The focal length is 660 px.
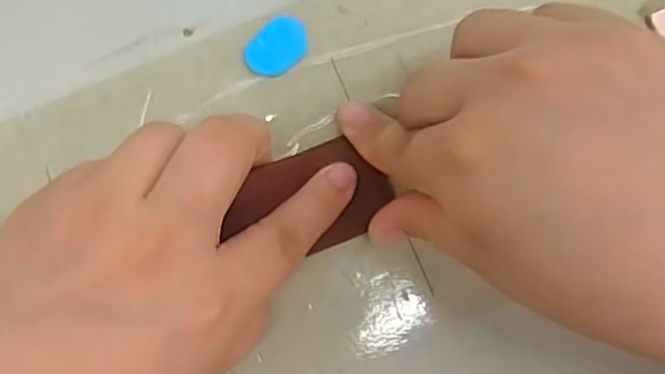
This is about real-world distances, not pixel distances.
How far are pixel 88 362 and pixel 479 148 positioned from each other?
0.114m

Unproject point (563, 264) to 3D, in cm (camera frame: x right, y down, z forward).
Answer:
(5.6, 2.0, 16.8)

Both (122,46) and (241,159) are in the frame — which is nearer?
(241,159)

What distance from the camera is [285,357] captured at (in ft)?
0.764

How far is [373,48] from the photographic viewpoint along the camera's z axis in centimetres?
25.6

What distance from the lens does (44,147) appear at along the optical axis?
233mm

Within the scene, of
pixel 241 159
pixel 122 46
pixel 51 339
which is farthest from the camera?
pixel 122 46

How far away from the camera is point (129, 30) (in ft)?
0.811

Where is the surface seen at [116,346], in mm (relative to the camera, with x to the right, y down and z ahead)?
(-57, 42, 166)

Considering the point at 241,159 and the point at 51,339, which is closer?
the point at 51,339

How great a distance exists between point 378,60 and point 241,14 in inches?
2.13

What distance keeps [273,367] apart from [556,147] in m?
0.124

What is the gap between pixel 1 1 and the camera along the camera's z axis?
0.801 feet

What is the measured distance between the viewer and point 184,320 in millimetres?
174

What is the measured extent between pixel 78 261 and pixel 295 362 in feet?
0.310

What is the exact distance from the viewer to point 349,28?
25.8cm

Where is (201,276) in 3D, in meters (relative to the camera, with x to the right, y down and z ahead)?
(-0.037, 0.025, 0.179)

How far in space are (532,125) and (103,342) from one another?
12.1 centimetres

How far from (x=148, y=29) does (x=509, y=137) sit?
5.70 inches

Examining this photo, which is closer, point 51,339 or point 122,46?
point 51,339

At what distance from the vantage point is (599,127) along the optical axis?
166 mm

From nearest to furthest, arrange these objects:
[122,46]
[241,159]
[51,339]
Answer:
[51,339] < [241,159] < [122,46]

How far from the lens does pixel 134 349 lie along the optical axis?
0.549ft
